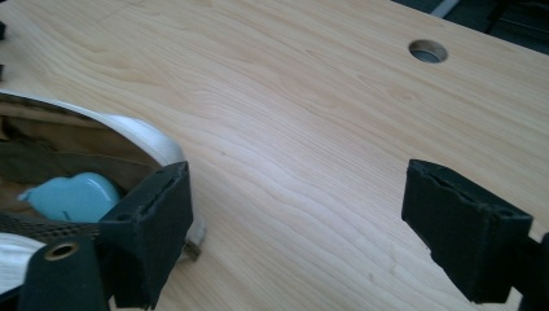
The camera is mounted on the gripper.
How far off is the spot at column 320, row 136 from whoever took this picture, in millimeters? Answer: about 284 millimeters
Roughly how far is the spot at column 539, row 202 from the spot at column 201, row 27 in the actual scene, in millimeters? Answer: about 424 millimeters
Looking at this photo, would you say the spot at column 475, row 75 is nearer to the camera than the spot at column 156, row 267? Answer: no
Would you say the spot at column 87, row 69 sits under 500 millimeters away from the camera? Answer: yes
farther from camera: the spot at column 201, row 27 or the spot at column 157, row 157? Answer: the spot at column 201, row 27
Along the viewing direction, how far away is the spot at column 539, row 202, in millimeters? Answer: about 248 millimeters
